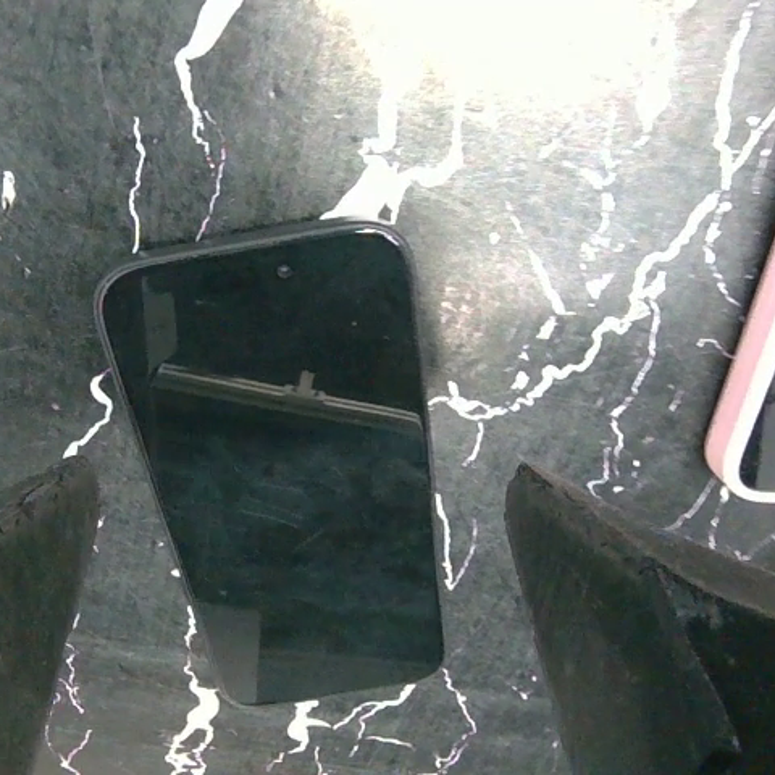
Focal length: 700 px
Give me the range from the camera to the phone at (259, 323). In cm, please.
15.8 centimeters
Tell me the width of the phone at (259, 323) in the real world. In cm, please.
7.1 centimeters
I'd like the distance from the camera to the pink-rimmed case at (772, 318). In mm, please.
164 millimeters
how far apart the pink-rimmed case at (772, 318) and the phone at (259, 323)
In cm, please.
12.1 centimeters
